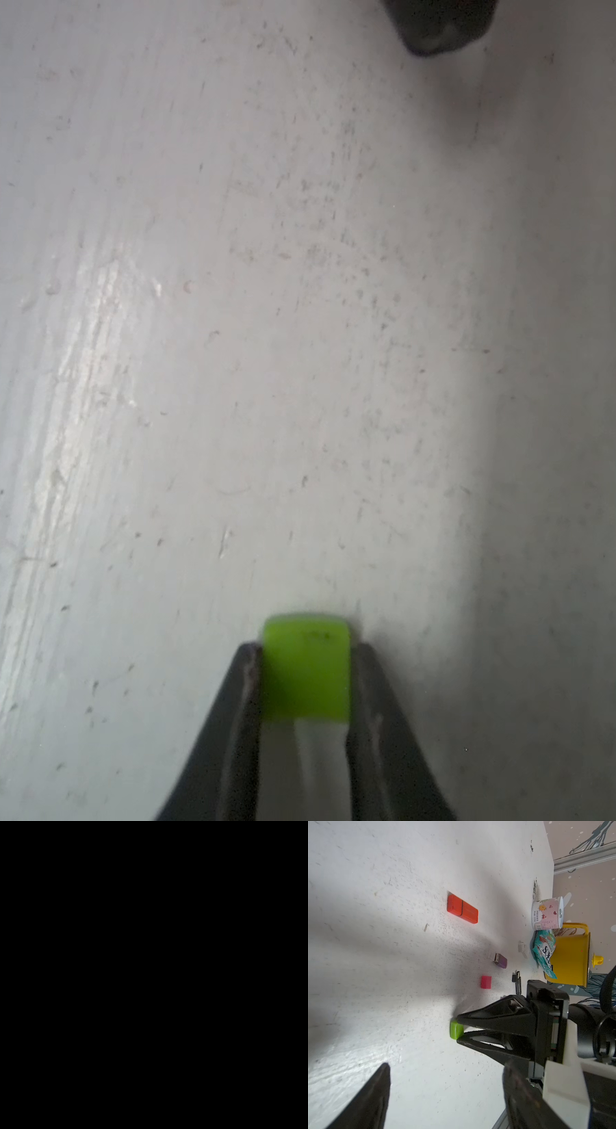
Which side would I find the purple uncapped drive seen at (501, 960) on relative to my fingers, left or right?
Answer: Right.
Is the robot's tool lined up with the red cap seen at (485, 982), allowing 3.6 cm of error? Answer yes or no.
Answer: No.
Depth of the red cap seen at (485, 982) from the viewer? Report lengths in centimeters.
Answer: 24.7 cm.
